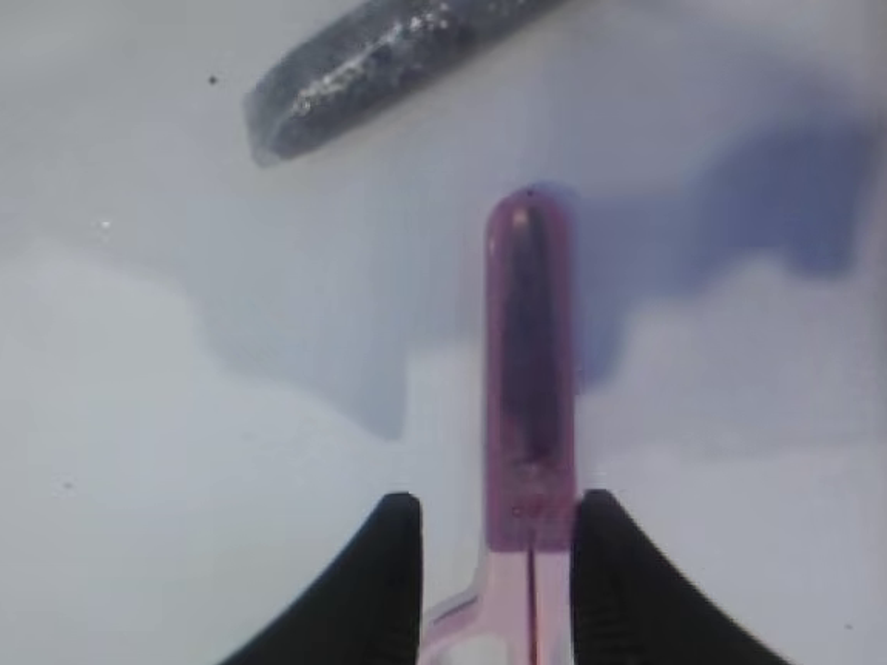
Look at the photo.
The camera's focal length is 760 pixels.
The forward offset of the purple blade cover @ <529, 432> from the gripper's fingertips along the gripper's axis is 27 mm.
